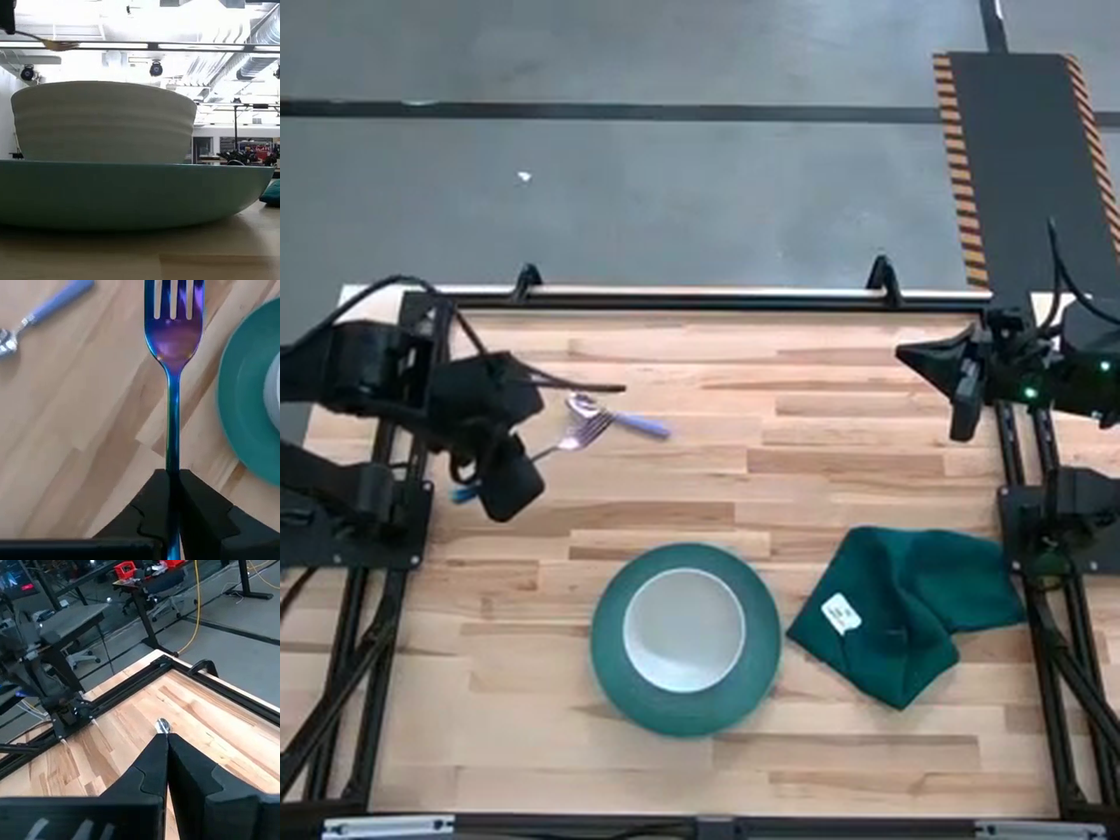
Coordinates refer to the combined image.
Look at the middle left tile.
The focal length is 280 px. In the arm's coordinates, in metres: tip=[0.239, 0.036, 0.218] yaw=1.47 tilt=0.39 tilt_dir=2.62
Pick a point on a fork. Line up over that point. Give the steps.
Fork: pixel (174, 339)
Spot straight below the gripper: (128, 451)
Error right in the image ≈ -0.002 m
Error up in the image ≈ 0.057 m
Image right, in the arm's axes = (cos(yaw), sin(yaw)) = (cos(1.47), sin(1.47)) = (0.101, 0.995)
Image up, in the arm's axes = (-sin(yaw), cos(yaw)) = (-0.995, 0.101)
Move = error right × image right + error up × image up = -0.002 × (0.101, 0.995) + 0.057 × (-0.995, 0.101) = (-0.057, 0.004) m
New position = tip + move = (0.239, 0.036) + (-0.057, 0.004) = (0.182, 0.040) m
Distance to move = √((-0.057)² + 0.004²) = 0.057 m
Lined up already (within 0.02 m)? 0.057 ≥ 0.02, so no
